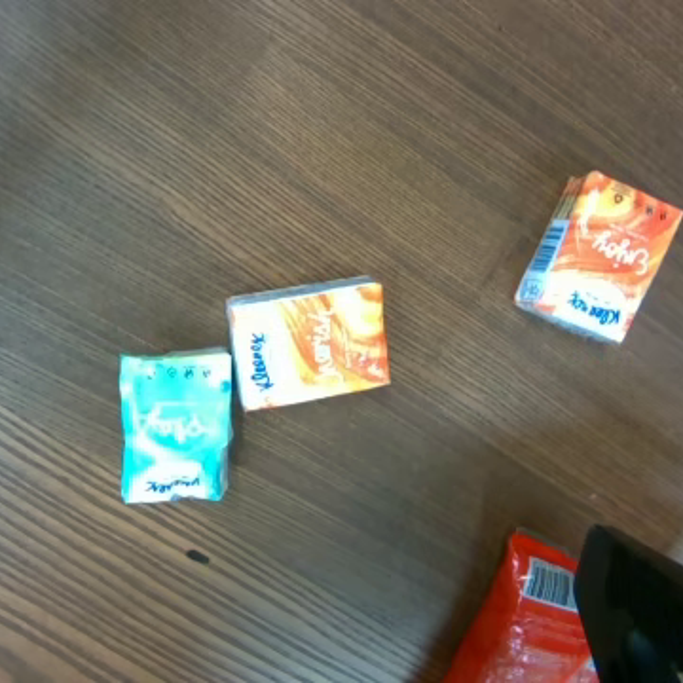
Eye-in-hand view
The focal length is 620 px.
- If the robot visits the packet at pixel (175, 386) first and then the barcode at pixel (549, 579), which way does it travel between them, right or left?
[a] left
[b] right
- b
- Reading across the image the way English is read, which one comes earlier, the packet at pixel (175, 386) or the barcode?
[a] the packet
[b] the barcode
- a
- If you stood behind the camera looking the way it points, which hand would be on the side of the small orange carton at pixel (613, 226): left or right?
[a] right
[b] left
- a
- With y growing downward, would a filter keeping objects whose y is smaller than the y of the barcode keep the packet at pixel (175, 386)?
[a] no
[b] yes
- b
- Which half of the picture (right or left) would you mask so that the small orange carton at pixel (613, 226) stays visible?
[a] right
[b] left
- b
